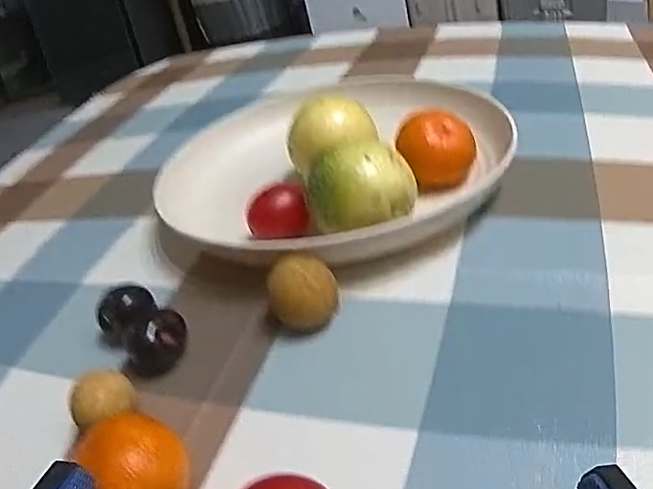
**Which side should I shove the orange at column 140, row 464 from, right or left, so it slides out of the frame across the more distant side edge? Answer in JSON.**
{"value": "left"}

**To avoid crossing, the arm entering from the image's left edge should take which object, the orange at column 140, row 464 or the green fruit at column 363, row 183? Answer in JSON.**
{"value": "the orange"}

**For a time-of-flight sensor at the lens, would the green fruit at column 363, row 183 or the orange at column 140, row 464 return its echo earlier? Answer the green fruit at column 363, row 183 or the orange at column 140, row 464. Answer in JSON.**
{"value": "the orange"}

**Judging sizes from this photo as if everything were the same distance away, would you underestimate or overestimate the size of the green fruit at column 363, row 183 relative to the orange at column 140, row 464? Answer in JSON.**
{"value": "underestimate"}

